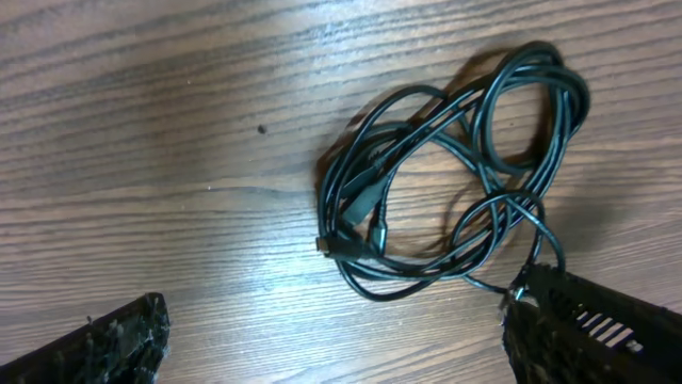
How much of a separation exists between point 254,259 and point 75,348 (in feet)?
0.53

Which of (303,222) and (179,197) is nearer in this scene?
(179,197)

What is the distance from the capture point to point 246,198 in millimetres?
207

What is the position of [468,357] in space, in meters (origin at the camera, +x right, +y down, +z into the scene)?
(0.111, 0.146, 0.304)

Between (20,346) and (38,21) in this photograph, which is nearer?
(38,21)

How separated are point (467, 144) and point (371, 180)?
66 mm

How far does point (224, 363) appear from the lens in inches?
10.04

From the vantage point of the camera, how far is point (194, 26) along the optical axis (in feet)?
0.55

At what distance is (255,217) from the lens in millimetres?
213

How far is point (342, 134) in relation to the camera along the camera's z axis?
7.97 inches

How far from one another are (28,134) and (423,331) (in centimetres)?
28.6

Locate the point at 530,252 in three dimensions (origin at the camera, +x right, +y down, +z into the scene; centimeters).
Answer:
(14.4, 4.6, 26.3)

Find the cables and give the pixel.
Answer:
[367, 192]

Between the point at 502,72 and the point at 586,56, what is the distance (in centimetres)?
6.9

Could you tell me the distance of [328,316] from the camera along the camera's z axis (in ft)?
0.84

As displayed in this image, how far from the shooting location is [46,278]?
20.4 cm

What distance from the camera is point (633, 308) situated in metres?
0.19

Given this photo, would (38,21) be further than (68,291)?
No
